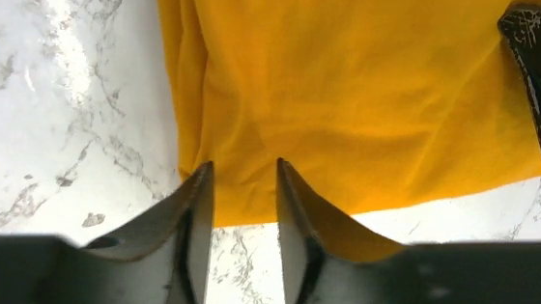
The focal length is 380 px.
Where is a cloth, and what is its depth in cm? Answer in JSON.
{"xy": [333, 45], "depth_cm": 13.9}
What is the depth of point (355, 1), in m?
0.131
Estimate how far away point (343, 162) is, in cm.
16.7
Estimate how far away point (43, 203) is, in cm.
17.0
